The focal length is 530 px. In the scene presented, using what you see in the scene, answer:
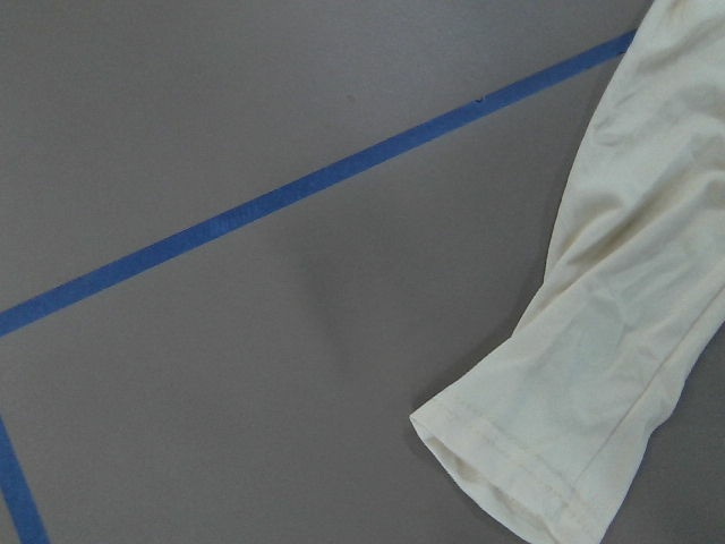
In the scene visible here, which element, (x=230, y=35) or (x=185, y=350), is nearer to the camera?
(x=185, y=350)

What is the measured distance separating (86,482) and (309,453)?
0.091 meters

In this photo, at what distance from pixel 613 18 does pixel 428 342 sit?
0.209 m

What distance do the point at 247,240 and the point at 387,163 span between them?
7.7cm

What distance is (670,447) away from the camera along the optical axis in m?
0.242

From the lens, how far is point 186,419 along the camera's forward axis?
0.224 metres

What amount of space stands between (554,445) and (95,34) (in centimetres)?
28.9

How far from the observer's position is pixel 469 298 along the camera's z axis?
24.8cm

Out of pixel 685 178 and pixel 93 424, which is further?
pixel 685 178

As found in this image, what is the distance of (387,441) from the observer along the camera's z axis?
23.1 cm

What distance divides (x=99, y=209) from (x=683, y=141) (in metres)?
0.288

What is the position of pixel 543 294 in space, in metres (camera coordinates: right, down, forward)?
(0.084, 0.009, 0.246)

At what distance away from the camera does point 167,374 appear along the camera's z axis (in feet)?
0.744

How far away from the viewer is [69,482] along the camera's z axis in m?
0.214

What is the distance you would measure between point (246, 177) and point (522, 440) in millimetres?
173

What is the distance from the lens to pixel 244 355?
23.2cm

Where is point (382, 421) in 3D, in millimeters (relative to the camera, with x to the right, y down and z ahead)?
(8, 64, 232)

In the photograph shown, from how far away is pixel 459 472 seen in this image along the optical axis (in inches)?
8.96

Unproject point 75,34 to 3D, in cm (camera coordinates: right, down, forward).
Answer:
(-14.0, -11.7, 25.5)

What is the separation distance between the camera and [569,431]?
233 millimetres
